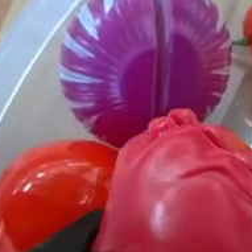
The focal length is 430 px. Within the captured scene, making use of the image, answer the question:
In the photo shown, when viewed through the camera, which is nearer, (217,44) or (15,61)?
(217,44)

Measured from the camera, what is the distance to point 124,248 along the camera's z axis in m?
0.077

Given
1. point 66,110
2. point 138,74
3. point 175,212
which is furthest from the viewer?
point 66,110

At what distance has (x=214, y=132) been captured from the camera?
8.6 cm

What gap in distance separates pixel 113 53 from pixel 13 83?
61mm

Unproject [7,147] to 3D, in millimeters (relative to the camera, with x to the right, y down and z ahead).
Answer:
(-44, 8, 166)

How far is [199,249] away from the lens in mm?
72

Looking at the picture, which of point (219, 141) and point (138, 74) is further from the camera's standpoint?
point (138, 74)

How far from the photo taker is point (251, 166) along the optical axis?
8.1 centimetres

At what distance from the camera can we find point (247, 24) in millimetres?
155

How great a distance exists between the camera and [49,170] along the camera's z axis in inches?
4.95

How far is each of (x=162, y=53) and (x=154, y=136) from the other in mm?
42

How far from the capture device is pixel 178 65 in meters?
0.124

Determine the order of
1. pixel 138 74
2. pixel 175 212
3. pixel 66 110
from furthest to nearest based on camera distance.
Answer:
1. pixel 66 110
2. pixel 138 74
3. pixel 175 212

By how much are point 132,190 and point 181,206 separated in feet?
0.035

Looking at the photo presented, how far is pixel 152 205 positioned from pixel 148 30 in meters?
0.062

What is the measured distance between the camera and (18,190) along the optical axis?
0.411 ft

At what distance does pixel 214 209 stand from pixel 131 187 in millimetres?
17

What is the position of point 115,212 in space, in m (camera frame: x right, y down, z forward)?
(-0.002, 0.017, 0.082)

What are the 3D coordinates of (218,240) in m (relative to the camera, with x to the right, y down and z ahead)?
(0.016, 0.020, 0.072)

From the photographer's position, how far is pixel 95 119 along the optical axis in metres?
0.130

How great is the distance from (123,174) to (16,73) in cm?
9.9
